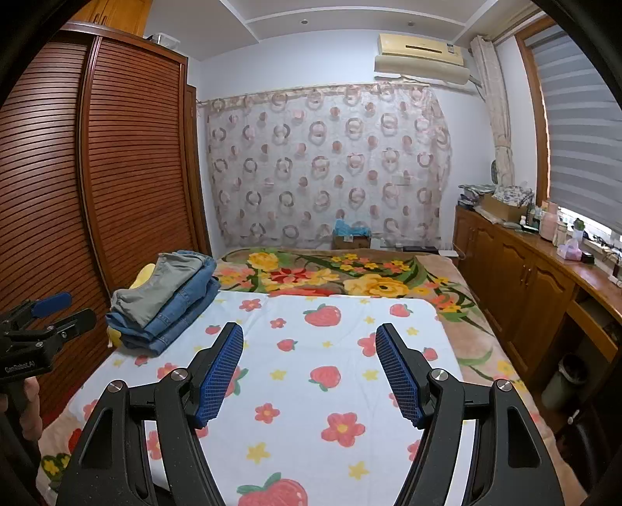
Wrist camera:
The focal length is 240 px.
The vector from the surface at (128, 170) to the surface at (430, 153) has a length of 86 inches.
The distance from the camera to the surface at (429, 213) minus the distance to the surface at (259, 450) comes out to 69 inches.
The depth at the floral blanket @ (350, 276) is 50 inches.
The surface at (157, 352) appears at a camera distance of 16 inches.
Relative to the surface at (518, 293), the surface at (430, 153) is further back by 27 inches.
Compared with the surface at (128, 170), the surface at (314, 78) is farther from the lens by 36 inches.
